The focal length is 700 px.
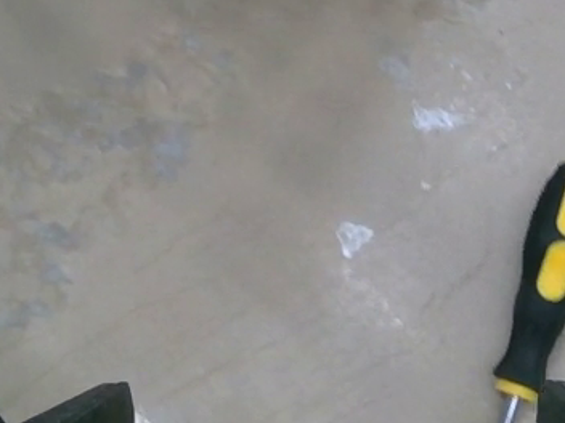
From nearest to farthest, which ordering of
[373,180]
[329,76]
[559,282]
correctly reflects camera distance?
[559,282], [373,180], [329,76]

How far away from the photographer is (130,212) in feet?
1.18

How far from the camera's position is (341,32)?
36.3cm

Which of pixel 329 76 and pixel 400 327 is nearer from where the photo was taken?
pixel 400 327

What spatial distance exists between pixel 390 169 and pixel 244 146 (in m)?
0.08

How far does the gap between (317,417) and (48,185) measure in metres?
0.19

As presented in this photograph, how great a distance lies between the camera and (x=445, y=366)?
0.972 feet

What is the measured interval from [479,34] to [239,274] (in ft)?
0.55

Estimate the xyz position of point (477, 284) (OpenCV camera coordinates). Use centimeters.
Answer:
(8.7, 3.2, 30.4)

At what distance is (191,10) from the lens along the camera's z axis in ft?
1.29

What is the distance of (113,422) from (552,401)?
8.5 cm

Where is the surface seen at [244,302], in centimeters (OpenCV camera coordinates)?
(-1.7, 4.3, 33.0)

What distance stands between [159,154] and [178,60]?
55 millimetres

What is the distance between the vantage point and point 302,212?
0.34 metres

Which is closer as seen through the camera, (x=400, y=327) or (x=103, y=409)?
(x=103, y=409)

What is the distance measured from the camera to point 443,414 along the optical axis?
29.0cm

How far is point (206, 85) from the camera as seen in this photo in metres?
0.37

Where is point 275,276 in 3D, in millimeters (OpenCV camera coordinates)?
(-3, 31, 330)

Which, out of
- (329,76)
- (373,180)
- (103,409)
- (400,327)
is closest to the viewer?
(103,409)

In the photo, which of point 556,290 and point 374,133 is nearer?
point 556,290

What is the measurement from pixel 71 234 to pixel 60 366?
0.218 ft

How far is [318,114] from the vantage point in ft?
1.15

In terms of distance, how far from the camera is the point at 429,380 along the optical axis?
0.972ft
